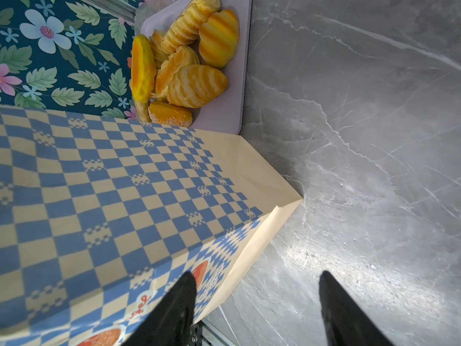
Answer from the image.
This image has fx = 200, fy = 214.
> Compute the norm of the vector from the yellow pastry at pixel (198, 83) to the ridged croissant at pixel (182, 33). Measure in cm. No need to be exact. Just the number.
10
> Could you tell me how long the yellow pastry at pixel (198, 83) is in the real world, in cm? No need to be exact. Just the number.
10
